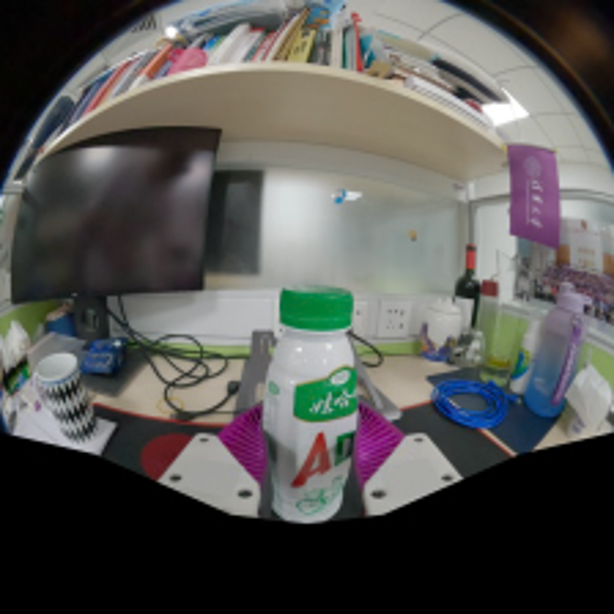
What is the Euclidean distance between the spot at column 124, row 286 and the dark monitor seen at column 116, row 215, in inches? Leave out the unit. 5.2
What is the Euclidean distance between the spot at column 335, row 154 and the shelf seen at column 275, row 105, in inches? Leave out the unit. 8.1
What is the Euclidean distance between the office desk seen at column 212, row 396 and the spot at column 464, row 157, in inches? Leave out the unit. 26.7
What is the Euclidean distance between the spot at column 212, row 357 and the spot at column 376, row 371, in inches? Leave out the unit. 13.5
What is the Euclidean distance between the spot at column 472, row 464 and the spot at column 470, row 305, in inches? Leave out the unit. 15.8
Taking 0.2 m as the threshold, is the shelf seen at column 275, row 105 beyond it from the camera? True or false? True.
